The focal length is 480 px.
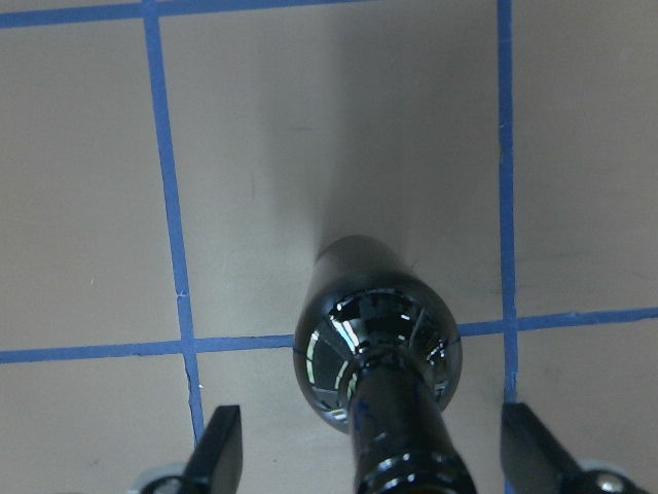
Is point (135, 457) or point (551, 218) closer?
point (551, 218)

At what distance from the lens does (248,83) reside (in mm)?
329

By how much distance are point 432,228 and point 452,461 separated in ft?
0.81

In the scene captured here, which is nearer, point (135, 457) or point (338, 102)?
point (338, 102)

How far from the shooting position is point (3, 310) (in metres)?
0.35

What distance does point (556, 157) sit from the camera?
13.34 inches

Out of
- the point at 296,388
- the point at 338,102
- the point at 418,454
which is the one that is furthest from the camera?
the point at 296,388

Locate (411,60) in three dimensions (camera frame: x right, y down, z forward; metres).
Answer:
(0.054, -0.128, 0.328)

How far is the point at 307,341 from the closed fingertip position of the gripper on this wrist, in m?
0.04

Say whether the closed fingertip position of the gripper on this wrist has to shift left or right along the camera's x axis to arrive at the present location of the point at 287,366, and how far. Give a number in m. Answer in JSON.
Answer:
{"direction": "left", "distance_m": 0.047}

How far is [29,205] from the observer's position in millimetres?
340

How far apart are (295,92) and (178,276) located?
157 mm

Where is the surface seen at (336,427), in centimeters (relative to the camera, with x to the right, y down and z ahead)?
(0.1, 7.3, 19.1)

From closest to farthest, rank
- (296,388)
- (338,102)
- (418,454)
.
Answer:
(418,454), (338,102), (296,388)

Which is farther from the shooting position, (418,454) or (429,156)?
(429,156)

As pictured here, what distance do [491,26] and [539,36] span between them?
0.03 metres

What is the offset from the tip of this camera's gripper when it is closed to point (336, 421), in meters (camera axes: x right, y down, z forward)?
(-0.011, 0.010, 0.026)

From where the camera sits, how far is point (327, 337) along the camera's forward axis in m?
0.18

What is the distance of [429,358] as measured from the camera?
17.8cm

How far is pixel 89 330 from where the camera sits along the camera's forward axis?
0.35 meters

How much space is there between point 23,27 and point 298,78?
0.624ft

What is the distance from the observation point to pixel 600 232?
1.139ft

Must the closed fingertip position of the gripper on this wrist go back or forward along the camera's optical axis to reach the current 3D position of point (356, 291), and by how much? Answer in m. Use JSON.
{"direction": "forward", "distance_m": 0.024}

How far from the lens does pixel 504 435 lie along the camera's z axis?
14.6 cm

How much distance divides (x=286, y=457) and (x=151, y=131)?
0.866 ft

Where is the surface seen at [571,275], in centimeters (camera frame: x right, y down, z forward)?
(17.6, 2.2, 35.2)

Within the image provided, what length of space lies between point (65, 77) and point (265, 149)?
146mm
